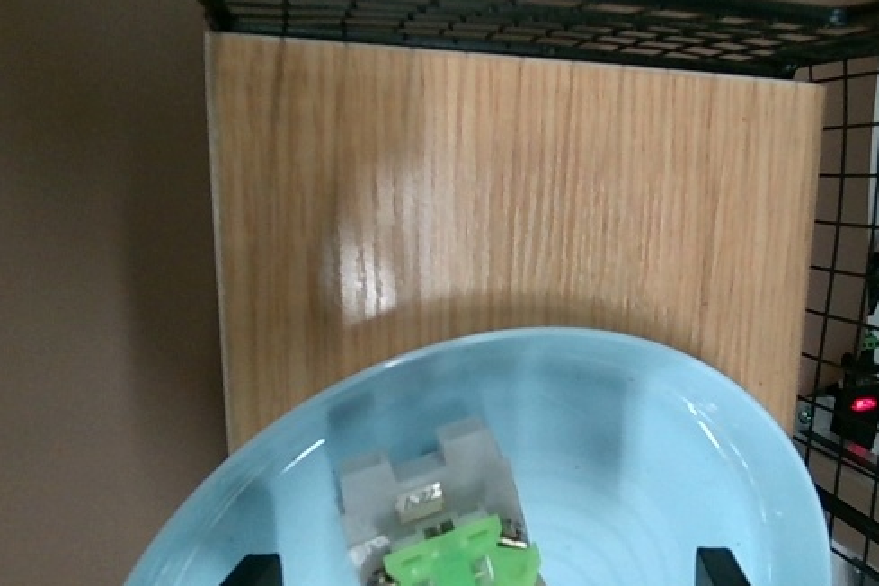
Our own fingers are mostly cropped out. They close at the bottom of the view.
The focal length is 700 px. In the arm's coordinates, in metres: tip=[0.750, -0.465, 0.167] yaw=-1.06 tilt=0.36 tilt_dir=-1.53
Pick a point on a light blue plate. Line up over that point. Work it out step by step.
Light blue plate: at (646, 461)
Where the gripper would land: (493, 566)
Error right in the image ≈ 0.045 m
Error up in the image ≈ 0.014 m
Image right, in the arm's axes = (cos(yaw), sin(yaw)) = (cos(-1.06), sin(-1.06)) = (0.489, -0.872)
Image up, in the arm's axes = (-sin(yaw), cos(yaw)) = (0.872, 0.489)
Move = error right · image right + error up · image up = 0.045 · (0.489, -0.872) + 0.014 · (0.872, 0.489) = (0.034, -0.032) m
Target = tip + move = (0.750, -0.465) + (0.034, -0.032) = (0.784, -0.497) m
Distance to move = √(0.034² + (-0.032)²) = 0.047 m
Lined up before moving (within 0.02 m)? 0.047 ≥ 0.02, so no
